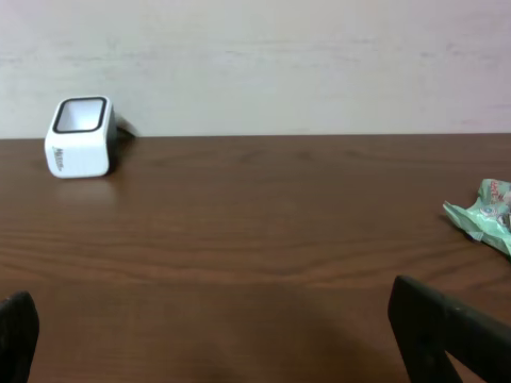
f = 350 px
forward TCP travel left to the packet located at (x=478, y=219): 22.4 centimeters
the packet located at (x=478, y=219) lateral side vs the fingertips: right
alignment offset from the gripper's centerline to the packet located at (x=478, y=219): 26.8 centimeters to the right, 9.5 centimeters down
